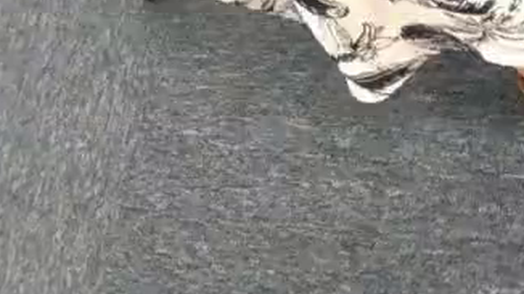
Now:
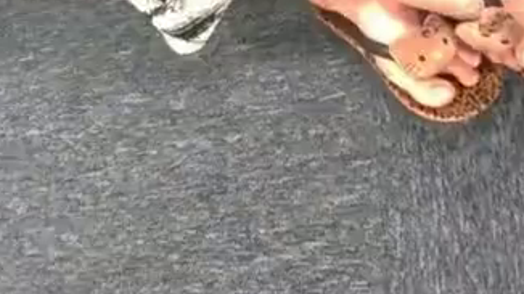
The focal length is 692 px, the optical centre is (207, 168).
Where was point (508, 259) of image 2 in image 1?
out of view
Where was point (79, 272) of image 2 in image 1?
[203, 284]
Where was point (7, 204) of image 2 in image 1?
[149, 197]
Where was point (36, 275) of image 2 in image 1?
[161, 274]
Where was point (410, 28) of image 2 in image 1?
out of view
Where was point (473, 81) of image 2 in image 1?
out of view
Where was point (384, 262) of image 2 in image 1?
out of view
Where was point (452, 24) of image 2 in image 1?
out of view
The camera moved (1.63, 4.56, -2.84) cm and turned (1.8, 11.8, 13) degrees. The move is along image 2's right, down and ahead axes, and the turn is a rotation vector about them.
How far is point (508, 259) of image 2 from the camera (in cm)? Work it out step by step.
Same point in image 1: out of view, so can't triangulate
Estimated depth: about 53.9 cm
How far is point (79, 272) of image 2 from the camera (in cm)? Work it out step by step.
Same point in image 1: (203, 284)
Lens distortion: small
Without the rotation = (203, 284) rotated by (-1.8, -11.8, -13) degrees = (89, 323)
Shift in y = 323 - 272 = 51 px
Pixels from centre = 323 - 168 = 155 px
Depth = (focal length * move down - pixels from centre * move ahead) / shift = (692 * 4.56 - 155 * (-2.84)) / 51 = (3155.52 - (-440.2)) / 51 = 3595.72 / 51 = 70.5 cm
